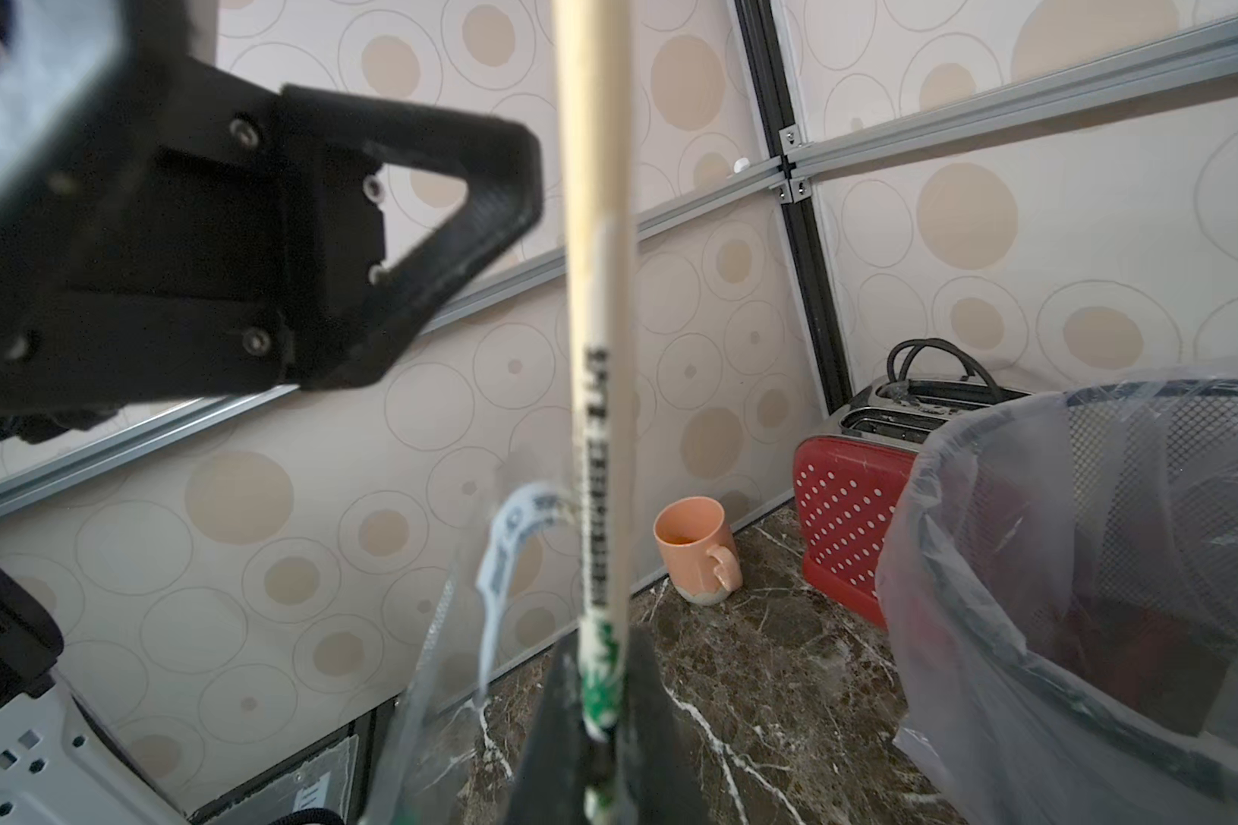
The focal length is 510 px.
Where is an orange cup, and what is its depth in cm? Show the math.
Pixel: (693, 570)
Edge pixels: (665, 562), (733, 539)
Apparent size = √((733 − 665)² + (562 − 539)²) = 72 px
Real size ≈ 8.4 cm
Depth = focal length × real size ÷ apparent size = 510 × 8.4 ÷ 72 = 59.5 cm
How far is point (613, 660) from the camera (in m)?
0.070
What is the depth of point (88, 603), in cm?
55.0
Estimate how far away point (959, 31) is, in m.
0.458
